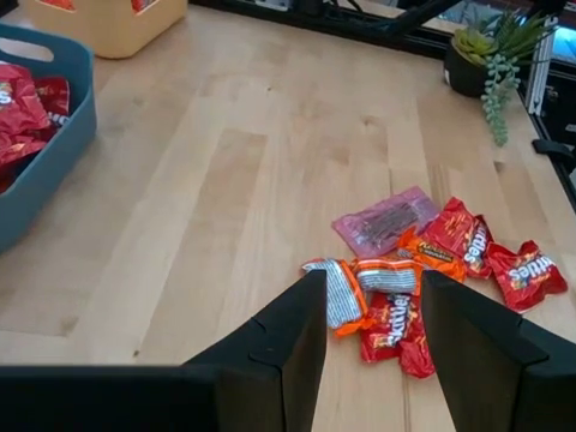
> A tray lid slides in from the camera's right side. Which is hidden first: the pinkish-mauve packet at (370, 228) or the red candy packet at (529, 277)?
the red candy packet
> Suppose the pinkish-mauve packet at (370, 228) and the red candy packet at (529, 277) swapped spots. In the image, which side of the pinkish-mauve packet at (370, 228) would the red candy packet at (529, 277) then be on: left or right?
left
